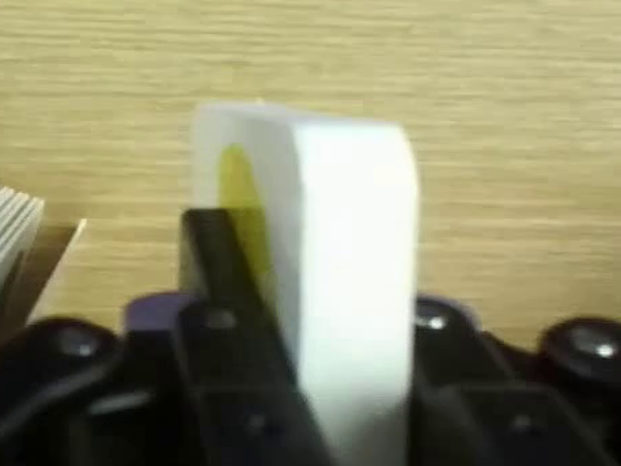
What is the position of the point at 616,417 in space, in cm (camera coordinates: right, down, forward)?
(3.4, 2.1, 12.7)

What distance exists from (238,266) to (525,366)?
40 millimetres

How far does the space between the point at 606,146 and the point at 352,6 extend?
73mm

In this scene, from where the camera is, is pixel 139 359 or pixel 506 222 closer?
pixel 139 359

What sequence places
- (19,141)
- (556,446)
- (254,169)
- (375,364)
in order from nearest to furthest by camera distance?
1. (556,446)
2. (375,364)
3. (254,169)
4. (19,141)

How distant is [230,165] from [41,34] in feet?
0.37

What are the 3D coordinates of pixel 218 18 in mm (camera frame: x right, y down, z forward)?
(-23, -55, 255)

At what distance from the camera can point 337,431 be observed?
0.412 feet

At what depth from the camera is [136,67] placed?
0.840 ft

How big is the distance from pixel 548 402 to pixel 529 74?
0.553ft

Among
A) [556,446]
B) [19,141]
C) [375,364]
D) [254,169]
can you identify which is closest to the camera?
[556,446]

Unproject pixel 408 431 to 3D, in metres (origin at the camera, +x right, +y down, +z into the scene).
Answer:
(0.011, 0.023, 0.126)

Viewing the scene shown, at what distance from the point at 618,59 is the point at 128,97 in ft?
0.40

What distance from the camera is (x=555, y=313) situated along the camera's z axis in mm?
284

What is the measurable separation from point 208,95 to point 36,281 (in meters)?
0.07

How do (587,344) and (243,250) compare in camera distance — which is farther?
(243,250)

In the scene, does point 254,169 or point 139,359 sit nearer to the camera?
point 139,359

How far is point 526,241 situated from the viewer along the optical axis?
27.8 cm

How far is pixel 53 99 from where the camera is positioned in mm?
256

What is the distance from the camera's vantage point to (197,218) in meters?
0.17

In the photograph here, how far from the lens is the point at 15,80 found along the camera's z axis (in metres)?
0.25

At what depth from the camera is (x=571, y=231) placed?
278 mm

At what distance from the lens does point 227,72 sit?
0.26 metres
